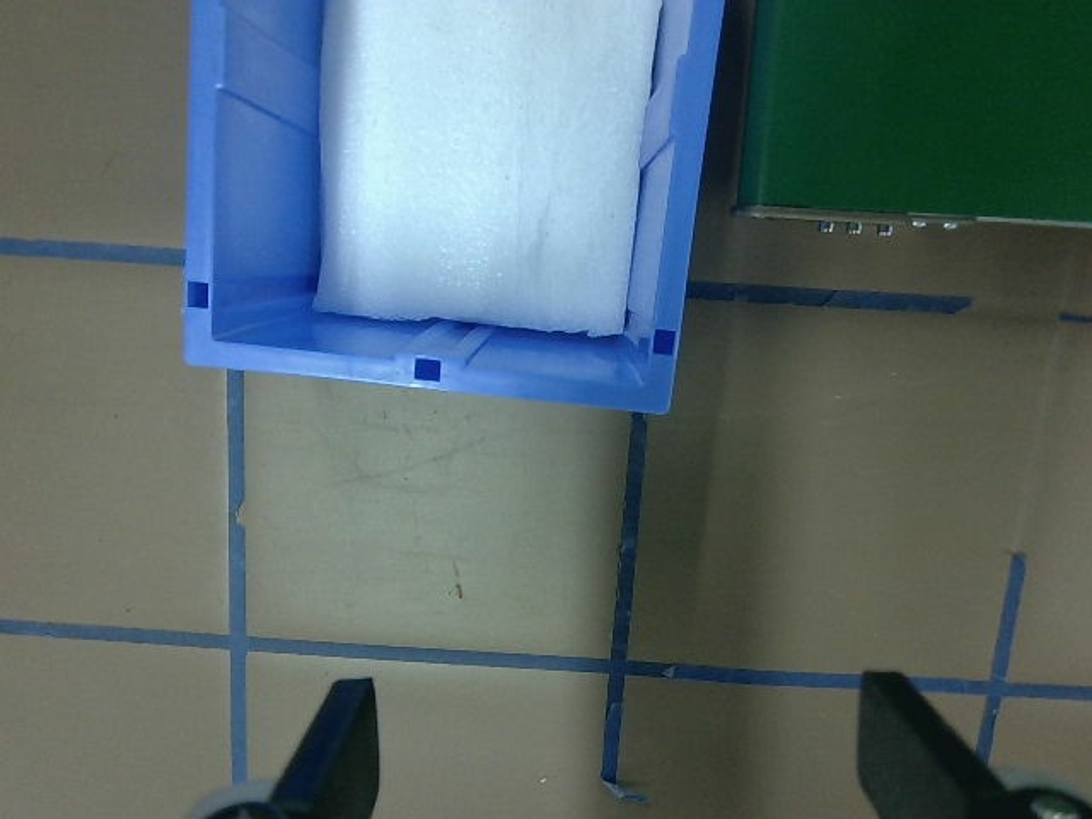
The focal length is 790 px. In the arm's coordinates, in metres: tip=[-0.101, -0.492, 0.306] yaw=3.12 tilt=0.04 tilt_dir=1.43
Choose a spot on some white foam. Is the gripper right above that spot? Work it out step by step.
White foam: at (483, 120)
Spot straight below the gripper: (577, 431)
Offset right in the image ≈ -0.047 m
Offset up in the image ≈ 0.169 m
Image right, in the arm's axes = (cos(yaw), sin(yaw)) = (cos(3.12), sin(3.12)) = (-1.000, 0.022)
Image up, in the arm's axes = (-sin(yaw), cos(yaw)) = (-0.022, -1.000)
Move = offset right * image right + offset up * image up = -0.047 * (-1.000, 0.022) + 0.169 * (-0.022, -1.000) = (0.043, -0.170) m
Goal = tip + move = (-0.101, -0.492) + (0.043, -0.170) = (-0.058, -0.662) m
Distance to move = sqrt(0.043^2 + (-0.170)^2) = 0.175 m
Lined up (within 0.02 m)? 0.175 >= 0.02, so no
